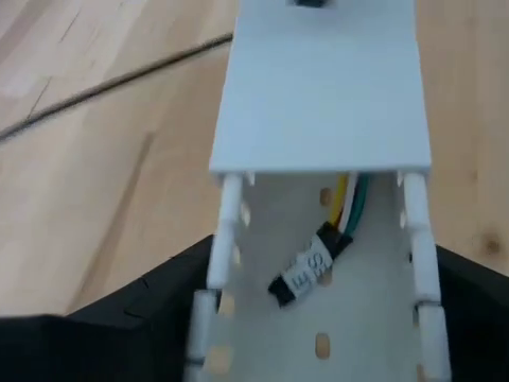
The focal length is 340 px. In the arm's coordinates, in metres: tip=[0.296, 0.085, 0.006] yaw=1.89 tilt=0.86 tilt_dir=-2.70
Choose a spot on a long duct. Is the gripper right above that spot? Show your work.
Long duct: pixel (316, 126)
Going straight down, the gripper lands at: (321, 261)
Offset right in the image ≈ 0.002 m
Offset up in the image ≈ 0.025 m
Image right, in the arm's axes = (cos(yaw), sin(yaw)) = (cos(1.89), sin(1.89)) = (-0.314, 0.949)
Image up, in the arm's axes = (-sin(yaw), cos(yaw)) = (-0.949, -0.314)
Move = offset right * image right + offset up * image up = 0.002 * (-0.314, 0.949) + 0.025 * (-0.949, -0.314) = (-0.024, -0.006) m
Goal = tip + move = (0.296, 0.085) + (-0.024, -0.006) = (0.272, 0.079) m
Distance to move = sqrt((-0.024)^2 + (-0.006)^2) = 0.025 m
Lined up (within 0.02 m)? 0.025 >= 0.02, so no
